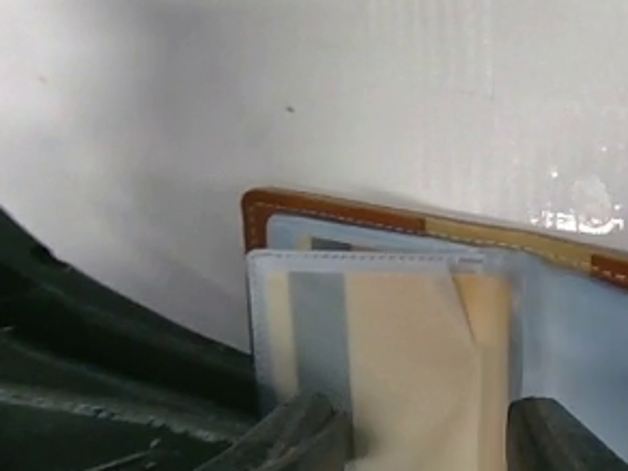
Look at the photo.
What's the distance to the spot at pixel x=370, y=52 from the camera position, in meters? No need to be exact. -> 0.20 meters or so.
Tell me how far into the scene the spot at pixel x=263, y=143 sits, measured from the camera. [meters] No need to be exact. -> 0.23 meters from the camera.
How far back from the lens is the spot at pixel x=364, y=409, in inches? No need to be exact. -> Looks like 7 inches.
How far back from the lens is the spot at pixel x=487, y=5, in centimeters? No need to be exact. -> 17 centimeters or so.
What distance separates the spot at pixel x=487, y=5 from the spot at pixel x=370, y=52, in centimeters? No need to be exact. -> I get 3 centimeters.
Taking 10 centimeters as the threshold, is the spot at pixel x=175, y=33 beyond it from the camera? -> Yes
